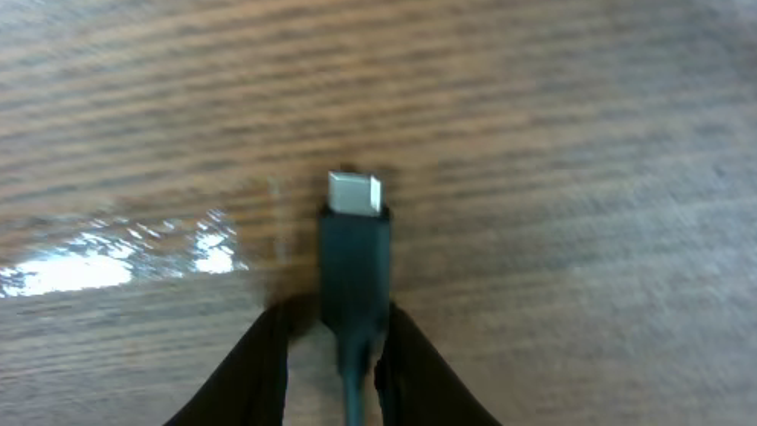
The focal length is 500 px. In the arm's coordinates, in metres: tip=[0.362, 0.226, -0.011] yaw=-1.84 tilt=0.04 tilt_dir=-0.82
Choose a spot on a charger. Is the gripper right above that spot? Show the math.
Charger: pixel (353, 260)
Spot straight below the gripper: (334, 331)
Gap right in the image ≈ 0.003 m
Gap up in the image ≈ 0.019 m
Image right, in the arm's axes = (cos(yaw), sin(yaw)) = (cos(-1.84), sin(-1.84)) = (-0.266, -0.964)
Image up, in the arm's axes = (-sin(yaw), cos(yaw)) = (0.964, -0.266)
Move = gap right × image right + gap up × image up = 0.003 × (-0.266, -0.964) + 0.019 × (0.964, -0.266) = (0.018, -0.008) m
Goal = tip + move = (0.362, 0.226) + (0.018, -0.008) = (0.380, 0.218) m
Distance to move = √(0.018² + (-0.008)²) = 0.01970 m
Lined up (within 0.02 m)? 0.01970 < 0.02, so yes
